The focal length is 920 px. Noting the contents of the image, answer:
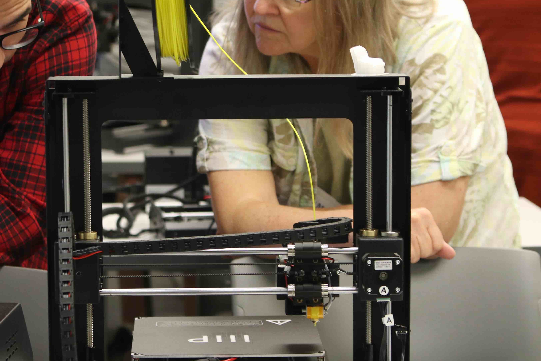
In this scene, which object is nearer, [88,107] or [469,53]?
[88,107]

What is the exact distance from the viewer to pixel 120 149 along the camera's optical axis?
2682mm

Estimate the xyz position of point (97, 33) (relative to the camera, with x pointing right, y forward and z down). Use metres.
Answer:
(-0.53, 2.79, -0.45)

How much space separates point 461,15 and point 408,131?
0.67 metres

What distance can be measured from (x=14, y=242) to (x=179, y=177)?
90 centimetres

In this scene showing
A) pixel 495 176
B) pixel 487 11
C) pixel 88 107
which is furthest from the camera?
pixel 487 11

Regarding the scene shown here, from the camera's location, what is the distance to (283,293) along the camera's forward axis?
3.62ft

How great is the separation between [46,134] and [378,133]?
0.41m

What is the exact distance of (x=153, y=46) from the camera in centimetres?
183

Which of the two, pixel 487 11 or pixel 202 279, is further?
pixel 487 11

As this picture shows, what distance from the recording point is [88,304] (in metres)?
1.12

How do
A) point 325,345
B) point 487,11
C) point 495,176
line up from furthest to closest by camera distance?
point 487,11
point 495,176
point 325,345

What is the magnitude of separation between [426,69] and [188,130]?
1.25 metres

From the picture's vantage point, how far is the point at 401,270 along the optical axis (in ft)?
3.69

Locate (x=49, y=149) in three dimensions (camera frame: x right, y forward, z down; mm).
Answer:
(-270, 1100, -38)

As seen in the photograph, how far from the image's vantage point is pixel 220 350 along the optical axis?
3.67 feet

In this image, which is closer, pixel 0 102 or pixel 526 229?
pixel 0 102

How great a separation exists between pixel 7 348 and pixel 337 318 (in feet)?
1.78

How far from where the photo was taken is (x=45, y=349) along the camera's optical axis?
1440 mm

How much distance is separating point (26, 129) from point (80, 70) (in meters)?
0.14

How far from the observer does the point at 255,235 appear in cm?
110

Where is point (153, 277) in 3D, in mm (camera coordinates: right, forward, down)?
(-148, 1152, 122)

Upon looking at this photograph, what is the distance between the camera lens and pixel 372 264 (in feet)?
3.68
